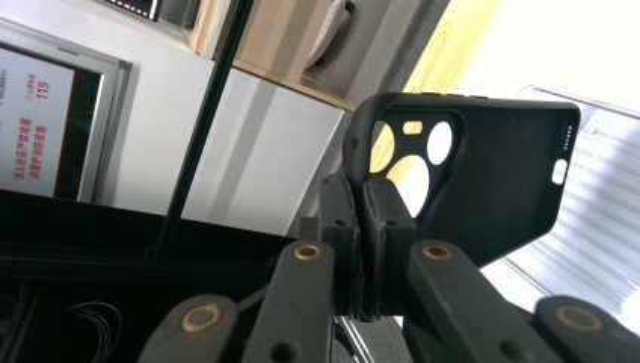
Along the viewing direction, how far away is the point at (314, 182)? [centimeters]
approximately 159.0cm
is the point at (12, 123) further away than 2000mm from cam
no
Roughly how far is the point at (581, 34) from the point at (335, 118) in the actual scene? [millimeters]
approximately 1260mm
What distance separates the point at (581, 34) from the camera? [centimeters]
approximately 25.1cm
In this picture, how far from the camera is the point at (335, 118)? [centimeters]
approximately 149.3cm
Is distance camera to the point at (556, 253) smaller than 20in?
yes
